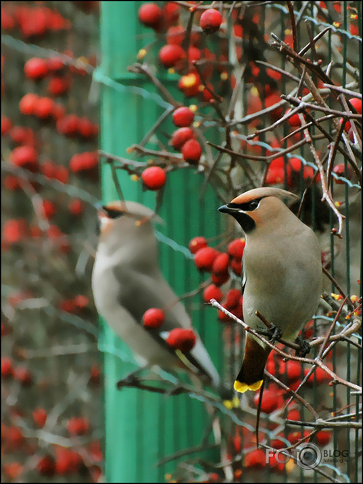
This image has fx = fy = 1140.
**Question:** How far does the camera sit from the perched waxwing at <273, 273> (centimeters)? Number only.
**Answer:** 97.8

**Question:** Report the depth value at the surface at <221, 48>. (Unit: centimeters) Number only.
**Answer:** 142.7

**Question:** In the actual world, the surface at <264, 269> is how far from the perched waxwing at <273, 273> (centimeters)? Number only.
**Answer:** 0.9

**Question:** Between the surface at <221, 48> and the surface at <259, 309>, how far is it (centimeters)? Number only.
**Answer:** 52.8

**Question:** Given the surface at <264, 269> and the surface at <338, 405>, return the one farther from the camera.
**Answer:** surface at <338, 405>

